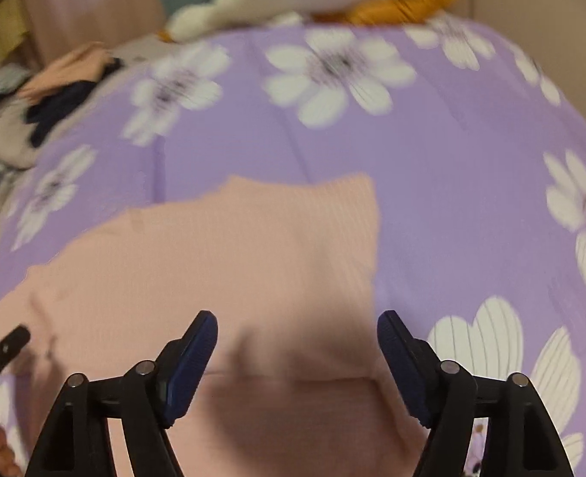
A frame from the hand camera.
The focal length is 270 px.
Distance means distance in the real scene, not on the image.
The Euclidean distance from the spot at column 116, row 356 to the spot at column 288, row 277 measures 156 millimetres.
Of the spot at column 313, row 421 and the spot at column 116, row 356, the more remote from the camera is the spot at column 116, row 356.
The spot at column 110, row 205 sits 283 millimetres from the camera.
